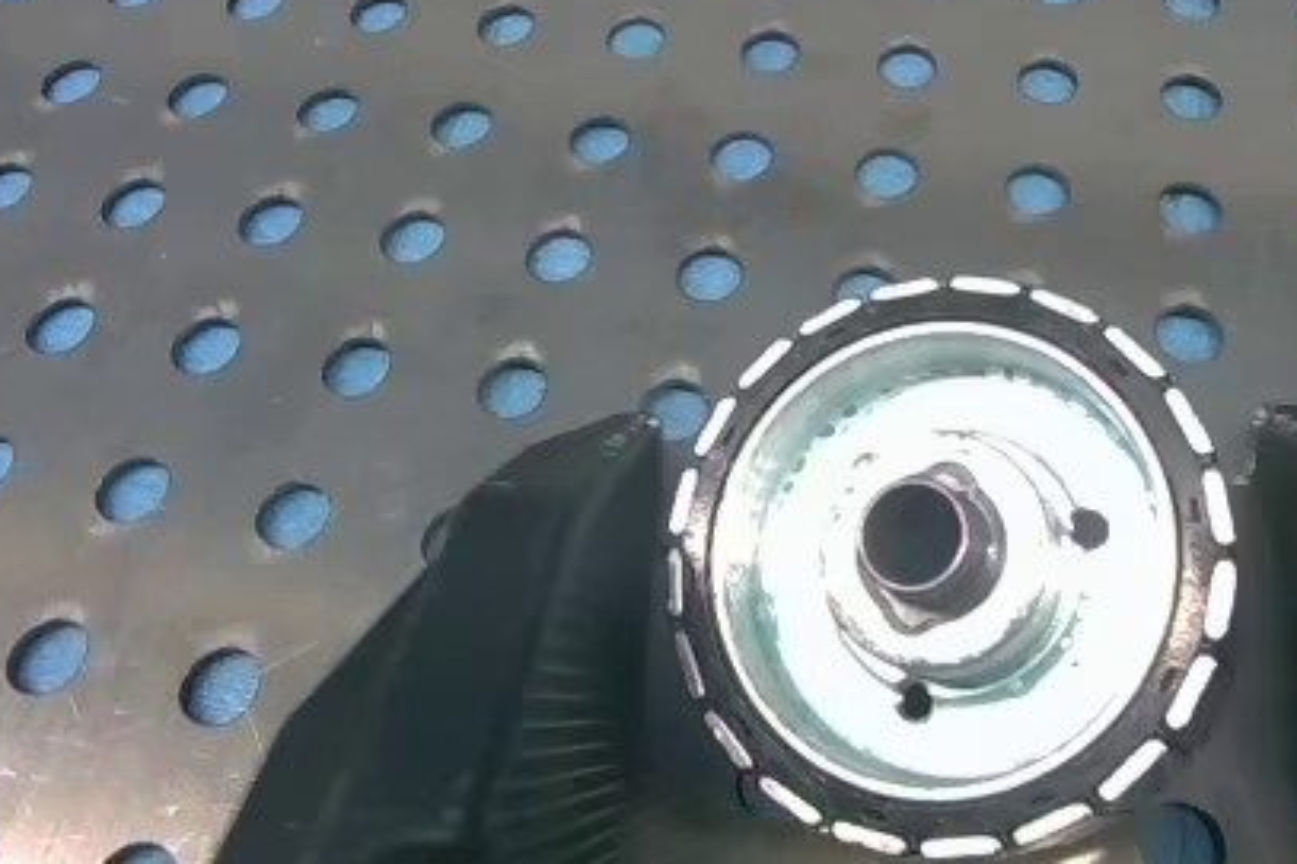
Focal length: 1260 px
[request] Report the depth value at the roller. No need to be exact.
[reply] approx. 4 inches
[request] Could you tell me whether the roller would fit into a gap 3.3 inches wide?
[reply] yes
